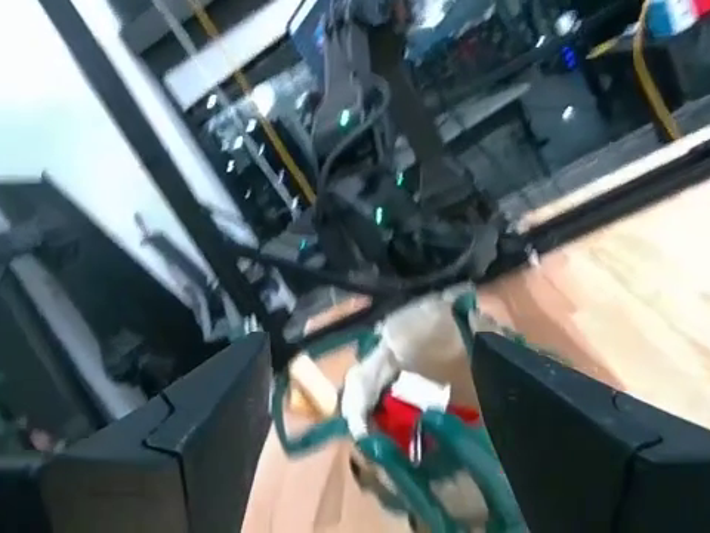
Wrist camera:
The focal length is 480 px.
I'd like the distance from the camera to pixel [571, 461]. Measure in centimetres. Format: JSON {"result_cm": 7.2}
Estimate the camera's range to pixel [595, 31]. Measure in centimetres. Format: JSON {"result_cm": 335.1}
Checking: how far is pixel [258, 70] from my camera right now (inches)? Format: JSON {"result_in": 136.1}
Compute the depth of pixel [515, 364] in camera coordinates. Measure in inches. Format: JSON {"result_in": 3.4}
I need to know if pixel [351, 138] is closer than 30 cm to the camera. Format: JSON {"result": false}
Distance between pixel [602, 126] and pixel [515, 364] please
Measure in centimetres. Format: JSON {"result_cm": 409.0}
